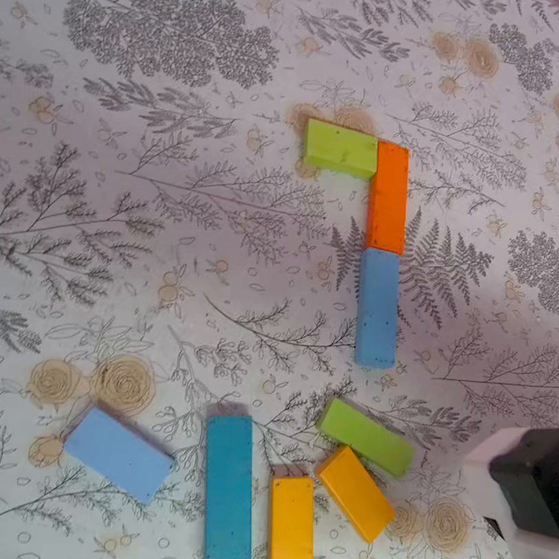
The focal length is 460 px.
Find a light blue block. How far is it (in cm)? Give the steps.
Position in the image: (378, 288)
Endpoints: (374, 367), (382, 250)
Span in the image = sqrt((382 - 374)^2 + (367 - 250)^2) = 117 px
Real span: about 8.7 cm
Depth = focal length * real span / span in the image = 460 * 8.7 / 117 = 34.2 cm
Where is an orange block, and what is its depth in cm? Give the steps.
Position in the image: (387, 214)
Endpoints: (385, 250), (390, 142)
Span in the image = sqrt((390 - 385)^2 + (250 - 142)^2) = 108 px
Real span: about 8.8 cm
Depth = focal length * real span / span in the image = 460 * 8.8 / 108 = 37.5 cm
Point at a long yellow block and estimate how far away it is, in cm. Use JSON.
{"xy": [290, 490], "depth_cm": 31.4}
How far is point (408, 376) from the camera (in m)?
0.372
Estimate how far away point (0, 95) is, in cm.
30.6
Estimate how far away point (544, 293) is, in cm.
43.4
